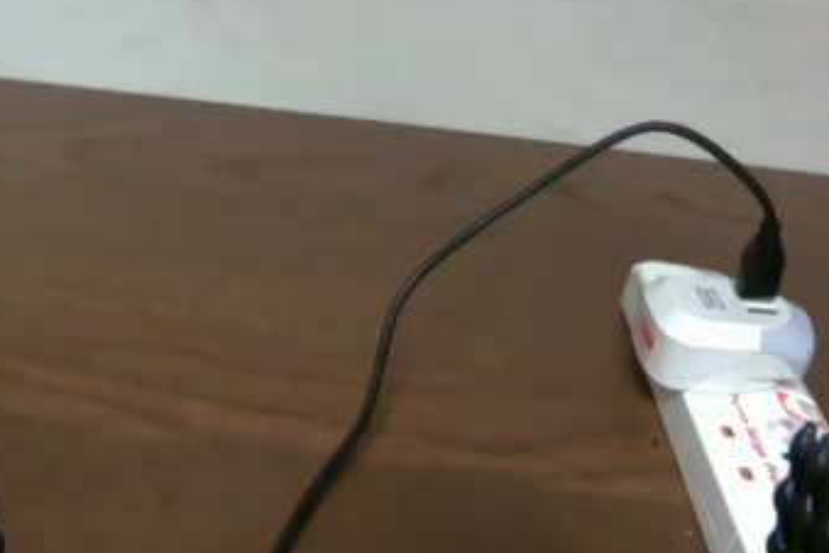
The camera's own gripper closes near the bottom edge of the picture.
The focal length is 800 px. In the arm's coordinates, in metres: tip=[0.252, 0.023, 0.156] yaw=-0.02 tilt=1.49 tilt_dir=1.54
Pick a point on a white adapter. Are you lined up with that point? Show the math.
White adapter: at (727, 346)
Where the gripper would land if lowered straight down: below the picture
Gap right in the picture ≈ 0.155 m
Gap up in the picture ≈ 0.199 m
Picture right, in the arm's axes = (cos(yaw), sin(yaw)) = (cos(-0.02), sin(-0.02)) = (1.000, -0.020)
Picture up, in the arm's axes = (-sin(yaw), cos(yaw)) = (0.020, 1.000)
Move = gap right × picture right + gap up × picture up = 0.155 × (1.000, -0.020) + 0.199 × (0.020, 1.000) = (0.159, 0.196) m
Target = tip + move = (0.252, 0.023) + (0.159, 0.196) = (0.411, 0.219) m
Distance to move = √(0.159² + 0.196²) = 0.252 m
Lined up (within 0.02 m)? 0.252 ≥ 0.02, so no
